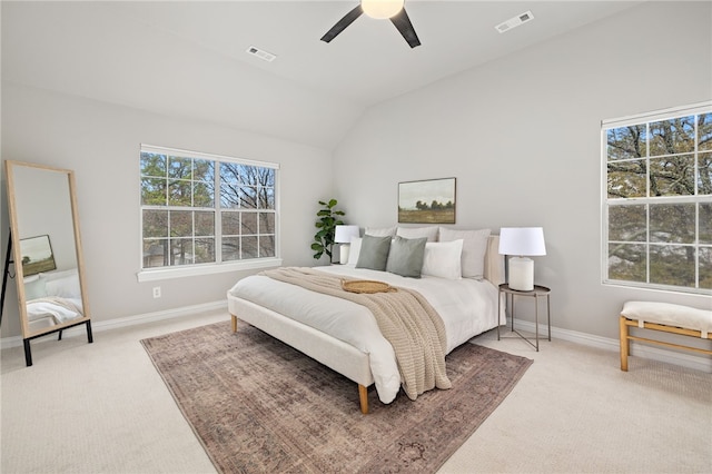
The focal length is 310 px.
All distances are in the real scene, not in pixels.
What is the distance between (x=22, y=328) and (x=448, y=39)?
16.1 feet

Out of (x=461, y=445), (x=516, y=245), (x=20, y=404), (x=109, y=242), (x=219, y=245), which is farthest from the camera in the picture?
(x=219, y=245)

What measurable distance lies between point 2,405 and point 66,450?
879 mm

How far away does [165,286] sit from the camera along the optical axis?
3.94m

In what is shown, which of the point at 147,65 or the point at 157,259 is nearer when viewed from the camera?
the point at 147,65

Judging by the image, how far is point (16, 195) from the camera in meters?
2.85

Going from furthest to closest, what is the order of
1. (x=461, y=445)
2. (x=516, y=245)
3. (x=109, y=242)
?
1. (x=109, y=242)
2. (x=516, y=245)
3. (x=461, y=445)

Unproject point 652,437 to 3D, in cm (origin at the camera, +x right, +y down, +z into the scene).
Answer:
(167, 113, 172)

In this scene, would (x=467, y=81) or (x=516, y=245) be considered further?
(x=467, y=81)

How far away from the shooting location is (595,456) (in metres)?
1.59

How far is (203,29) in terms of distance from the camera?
3.01 m

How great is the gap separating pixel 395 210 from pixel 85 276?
3.89 meters

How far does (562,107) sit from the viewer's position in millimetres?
3172

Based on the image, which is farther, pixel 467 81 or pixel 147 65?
pixel 467 81

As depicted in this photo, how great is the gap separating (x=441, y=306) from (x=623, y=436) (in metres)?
1.28

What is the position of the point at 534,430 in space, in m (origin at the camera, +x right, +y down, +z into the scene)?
(1.05, 1.14, 1.80)

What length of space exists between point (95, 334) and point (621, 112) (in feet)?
19.1

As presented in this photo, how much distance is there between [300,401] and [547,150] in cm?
339

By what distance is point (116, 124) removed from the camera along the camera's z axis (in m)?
3.55

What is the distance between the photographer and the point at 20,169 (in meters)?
2.91

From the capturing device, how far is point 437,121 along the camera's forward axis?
13.7 ft

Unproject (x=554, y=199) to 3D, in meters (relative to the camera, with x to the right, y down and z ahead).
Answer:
(2.10, -0.39, 3.24)

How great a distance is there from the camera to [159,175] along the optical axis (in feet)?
13.0
